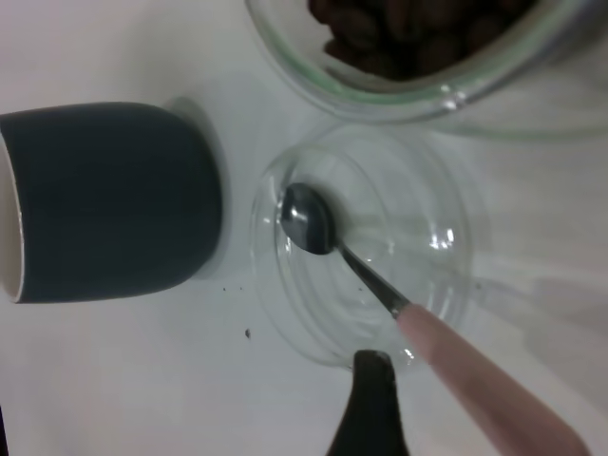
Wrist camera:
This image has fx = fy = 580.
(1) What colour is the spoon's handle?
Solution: The spoon's handle is pink.
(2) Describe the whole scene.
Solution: On a white surface, a small spoon lies with its bowl end over a round, clear glass dish. A dark cup with a pale rim is on its side at the left, and a clear glass container holding dark brown beans is at the top. Part of a dark gripper shows at the bottom edge.
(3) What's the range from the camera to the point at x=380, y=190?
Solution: around 7.7in
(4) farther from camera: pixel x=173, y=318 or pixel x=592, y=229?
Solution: pixel x=173, y=318
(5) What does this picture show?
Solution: It shows a spoon resting on a clear glass dish, with a dark cup lying on its side and a glass container of dark brown beans nearby on a white surface.
